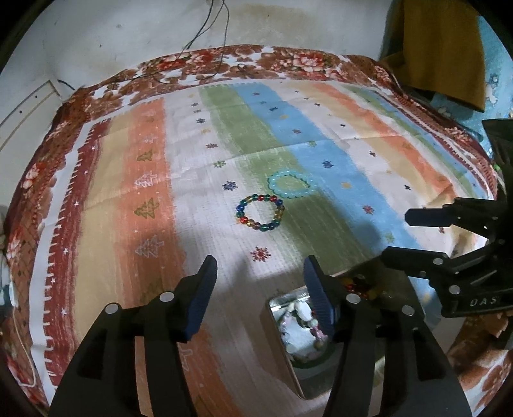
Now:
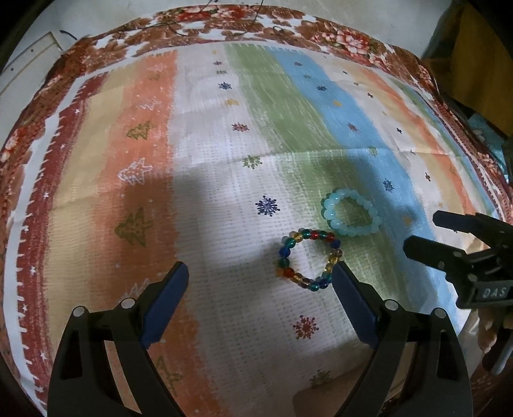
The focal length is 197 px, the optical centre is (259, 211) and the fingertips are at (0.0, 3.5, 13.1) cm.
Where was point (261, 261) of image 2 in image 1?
[226, 215]
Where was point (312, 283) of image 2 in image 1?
[262, 225]
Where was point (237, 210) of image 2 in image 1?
[210, 190]
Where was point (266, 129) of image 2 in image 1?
[229, 144]
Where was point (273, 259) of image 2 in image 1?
[234, 213]
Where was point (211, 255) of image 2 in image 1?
[195, 216]
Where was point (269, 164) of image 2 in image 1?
[230, 163]
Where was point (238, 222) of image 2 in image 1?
[211, 196]
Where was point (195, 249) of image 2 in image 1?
[186, 214]
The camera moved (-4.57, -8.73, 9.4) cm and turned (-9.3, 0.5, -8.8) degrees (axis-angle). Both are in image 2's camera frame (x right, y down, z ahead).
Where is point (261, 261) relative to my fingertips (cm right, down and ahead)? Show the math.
Match in image 1: (226, 215)
Lens distortion: small
Corrected for the turn = (226, 215) rotated by (9.3, -0.5, 8.8) degrees = (226, 178)
Parallax in y = 178 − 261 = -83 px
Pixels from centre = 178 − 211 = -33 px
Depth = (focal length × move down − pixels from centre × move ahead) ÷ parallax = (197 × (-8.73) − (-33) × 9.4) ÷ (-83) = (-1719.81 − (-310.2)) ÷ (-83) = -1409.61 ÷ (-83) = 17.0 cm
Right of the camera = (x − centre x) × depth ÷ focal length = (261 − 259) × 17.0 ÷ 197 = 0.2 cm
Down from the camera = (y − centre y) × depth ÷ focal length = (261 − 211) × 17.0 ÷ 197 = 4.3 cm
Offset = (right, down, depth) − fingertips = (0.2, 4.3, 17.0) − (0.0, 3.5, 13.1) = (0.2, 0.8, 3.9) cm
Would closing now pinch that exact spot? no
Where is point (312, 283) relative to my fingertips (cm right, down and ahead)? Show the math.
Match in image 1: (262, 225)
Lens distortion: small
Corrected for the turn = (262, 225) rotated by (9.3, -0.5, 8.8) degrees = (261, 193)
Parallax in y = 193 − 283 = -90 px
Pixels from centre = 193 − 211 = -18 px
Depth = (focal length × move down − pixels from centre × move ahead) ÷ parallax = (197 × (-8.73) − (-18) × 9.4) ÷ (-90) = (-1719.81 − (-169.2)) ÷ (-90) = -1550.61 ÷ (-90) = 17.2 cm
Right of the camera ≈ 4.9 cm
Down from the camera ≈ 6.7 cm
Offset = (right, down, depth) − fingertips = (4.9, 6.7, 17.2) − (0.0, 3.5, 13.1) = (4.9, 3.2, 4.1) cm
Would closing now pinch that exact spot? no
